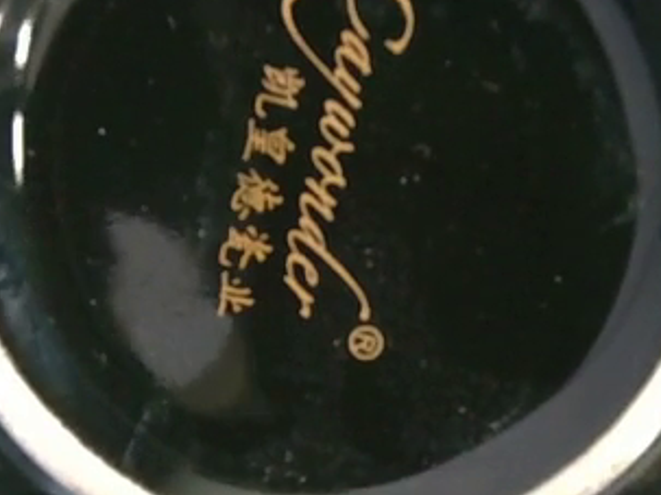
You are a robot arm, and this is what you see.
The image puts pixel column 179, row 284 at a depth of 8.1 centimetres.
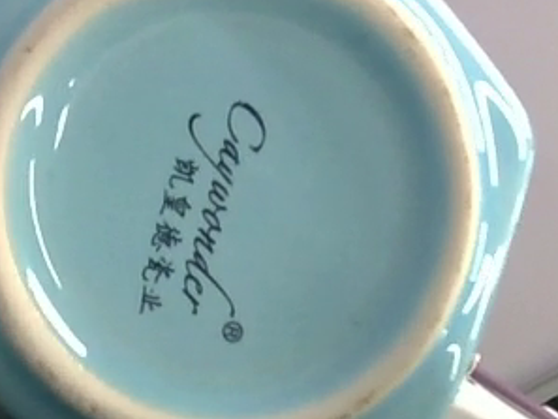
The image puts pixel column 94, row 179 at a depth of 7.7 centimetres.
